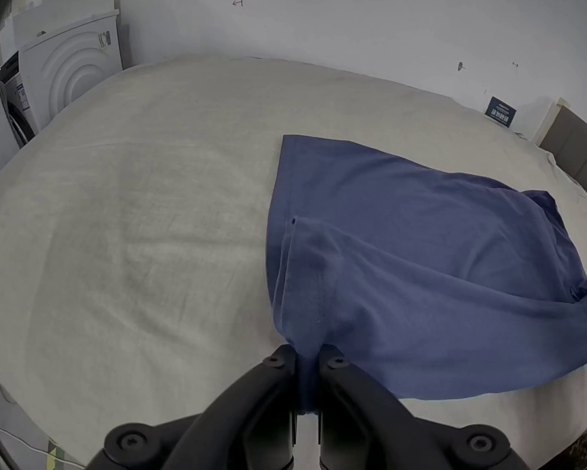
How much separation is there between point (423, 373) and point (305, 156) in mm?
279

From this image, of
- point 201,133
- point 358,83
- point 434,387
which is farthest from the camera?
point 358,83

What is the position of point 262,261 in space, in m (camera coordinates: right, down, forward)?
(-0.029, 0.024, 0.218)

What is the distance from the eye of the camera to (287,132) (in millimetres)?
362

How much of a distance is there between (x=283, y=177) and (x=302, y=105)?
0.248m

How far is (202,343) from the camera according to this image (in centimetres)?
16.7

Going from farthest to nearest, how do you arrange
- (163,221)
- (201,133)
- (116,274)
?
(201,133), (163,221), (116,274)

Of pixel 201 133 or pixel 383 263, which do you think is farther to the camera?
pixel 201 133

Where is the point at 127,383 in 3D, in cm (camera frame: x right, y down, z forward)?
(-13.5, 11.6, 13.6)

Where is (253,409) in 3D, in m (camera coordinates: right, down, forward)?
(-0.013, 0.052, 0.059)

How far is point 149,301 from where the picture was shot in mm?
182

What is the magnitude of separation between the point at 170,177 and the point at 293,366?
0.282 metres

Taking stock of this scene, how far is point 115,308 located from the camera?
0.172 meters

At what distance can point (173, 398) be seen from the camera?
13.7 centimetres

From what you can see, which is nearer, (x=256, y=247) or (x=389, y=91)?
(x=256, y=247)

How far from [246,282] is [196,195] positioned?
12.8 centimetres

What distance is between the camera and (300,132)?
1.198ft

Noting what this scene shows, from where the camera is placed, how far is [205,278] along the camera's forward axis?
202 mm

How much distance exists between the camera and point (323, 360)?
0.281ft

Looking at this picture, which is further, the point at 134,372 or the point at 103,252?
the point at 103,252

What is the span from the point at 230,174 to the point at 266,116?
0.173m

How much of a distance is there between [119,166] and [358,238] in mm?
351

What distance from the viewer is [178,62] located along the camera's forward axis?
715 mm
